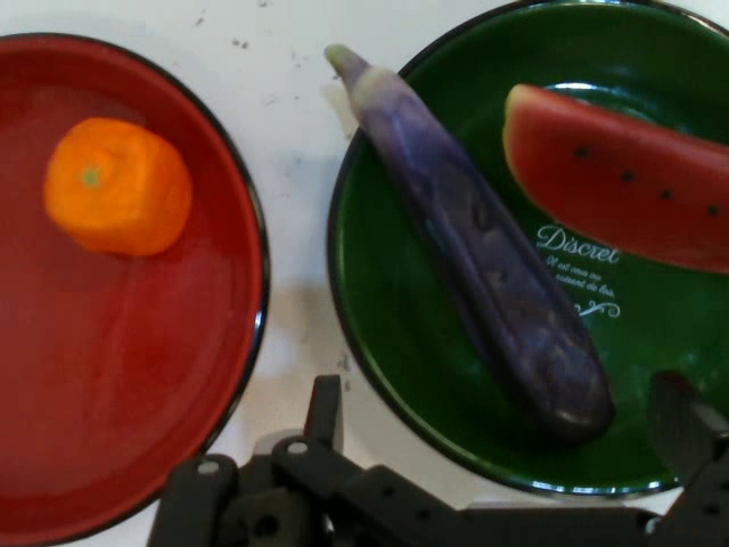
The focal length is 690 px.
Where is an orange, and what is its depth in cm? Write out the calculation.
Pixel: (120, 186)
Endpoints: (45, 177), (191, 196)
Span in the image = √((191 − 45)² + (196 − 177)²) = 147 px
Real span ≈ 6.7 cm
Distance = focal length × real span ÷ span in the image = 690 × 6.7 ÷ 147 = 31.4 cm
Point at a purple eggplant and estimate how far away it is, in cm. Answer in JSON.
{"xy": [490, 261], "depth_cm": 29.3}
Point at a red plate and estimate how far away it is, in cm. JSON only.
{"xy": [115, 376], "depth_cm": 35.3}
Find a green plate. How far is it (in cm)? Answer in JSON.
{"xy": [387, 376], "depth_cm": 31.2}
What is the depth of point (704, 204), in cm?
27.5
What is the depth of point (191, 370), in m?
0.349
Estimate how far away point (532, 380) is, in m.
0.292
